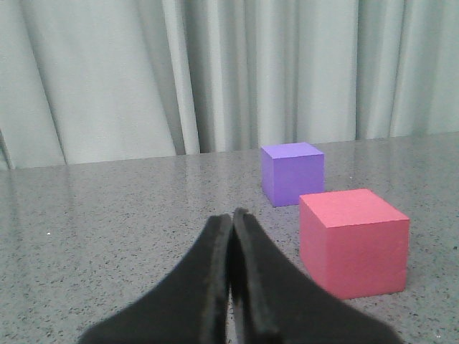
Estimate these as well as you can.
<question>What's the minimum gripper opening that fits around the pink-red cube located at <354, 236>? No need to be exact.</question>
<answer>~3in</answer>
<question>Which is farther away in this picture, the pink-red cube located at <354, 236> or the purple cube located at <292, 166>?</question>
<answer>the purple cube</answer>
